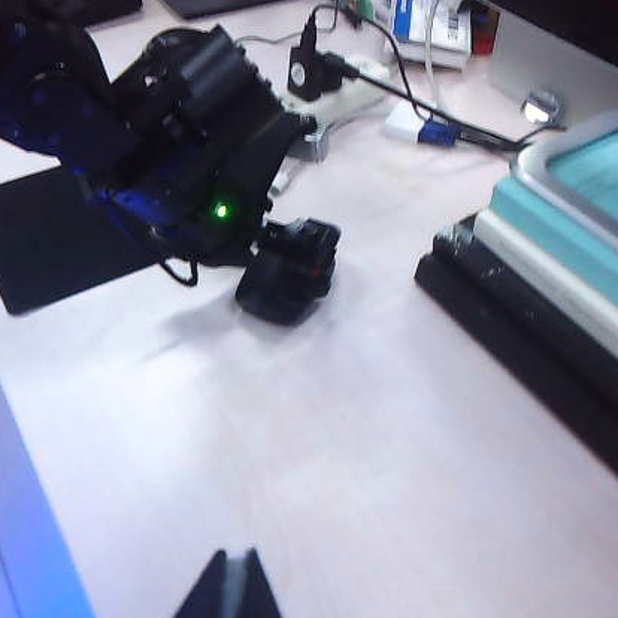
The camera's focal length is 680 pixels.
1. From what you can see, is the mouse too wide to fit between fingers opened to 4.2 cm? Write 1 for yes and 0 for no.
1
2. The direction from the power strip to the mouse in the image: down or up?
down
